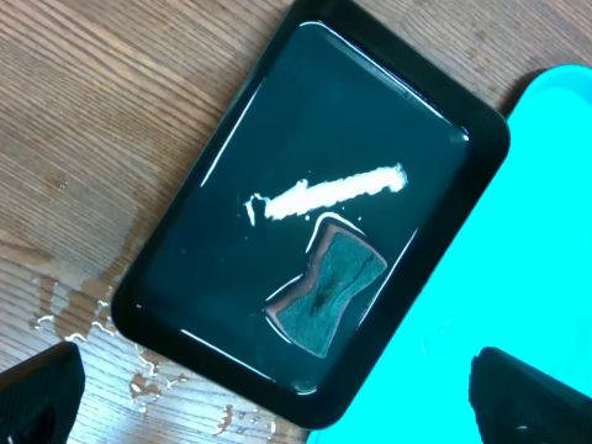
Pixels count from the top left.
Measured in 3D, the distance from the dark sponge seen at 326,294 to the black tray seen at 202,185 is 12.9 centimetres.
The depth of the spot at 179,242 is 29.7 centimetres.
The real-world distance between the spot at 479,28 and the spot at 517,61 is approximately 4.3 centimetres.
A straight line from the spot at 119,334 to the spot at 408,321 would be 23.2 centimetres long.
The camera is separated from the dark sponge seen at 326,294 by 32.2 centimetres.
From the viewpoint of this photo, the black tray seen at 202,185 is 29.5 centimetres away.
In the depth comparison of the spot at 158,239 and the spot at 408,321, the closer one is the spot at 158,239.
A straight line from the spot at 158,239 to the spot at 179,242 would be 1.6 centimetres long.
